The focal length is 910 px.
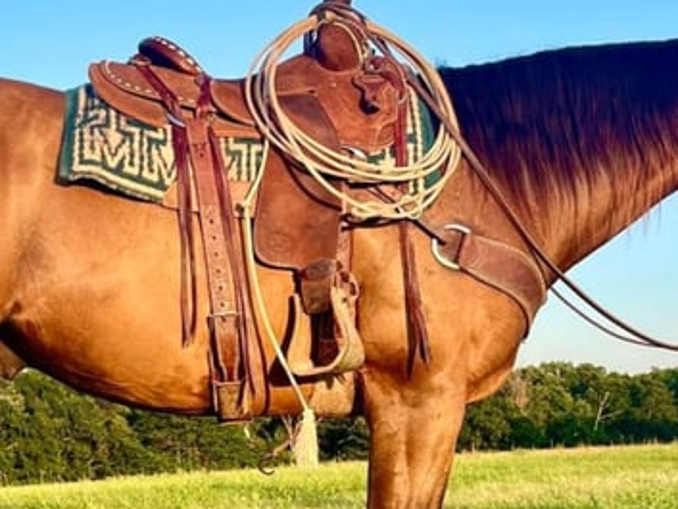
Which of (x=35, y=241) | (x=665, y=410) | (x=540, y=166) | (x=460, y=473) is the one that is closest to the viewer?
(x=35, y=241)

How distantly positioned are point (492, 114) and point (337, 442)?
1772 cm

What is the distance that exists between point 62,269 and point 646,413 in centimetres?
2073

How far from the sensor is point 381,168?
3208mm

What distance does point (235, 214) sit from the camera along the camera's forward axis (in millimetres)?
3134

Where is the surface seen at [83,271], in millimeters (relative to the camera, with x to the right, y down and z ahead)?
(-847, 59, 3016)

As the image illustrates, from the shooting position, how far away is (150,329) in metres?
3.07

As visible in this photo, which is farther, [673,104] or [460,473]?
[460,473]

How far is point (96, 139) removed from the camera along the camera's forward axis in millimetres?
3059

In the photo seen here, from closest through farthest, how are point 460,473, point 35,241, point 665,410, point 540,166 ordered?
point 35,241, point 540,166, point 460,473, point 665,410

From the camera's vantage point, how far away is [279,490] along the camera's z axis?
41.3 ft

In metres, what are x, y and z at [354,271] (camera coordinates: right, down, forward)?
(0.05, 0.07, 3.27)

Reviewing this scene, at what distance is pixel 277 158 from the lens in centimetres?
323

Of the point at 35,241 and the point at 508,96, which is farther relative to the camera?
the point at 508,96

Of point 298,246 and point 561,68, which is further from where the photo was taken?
point 561,68

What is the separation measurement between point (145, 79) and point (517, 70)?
1.47 meters

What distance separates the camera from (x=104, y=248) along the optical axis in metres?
3.03

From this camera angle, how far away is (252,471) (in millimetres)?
17214

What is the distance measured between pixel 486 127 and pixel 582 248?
608 millimetres

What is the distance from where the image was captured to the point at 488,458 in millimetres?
17776

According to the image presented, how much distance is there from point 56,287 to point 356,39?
1.42m

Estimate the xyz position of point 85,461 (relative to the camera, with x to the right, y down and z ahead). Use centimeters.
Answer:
(-522, 426, 1831)

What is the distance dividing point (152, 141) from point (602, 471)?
1263 cm
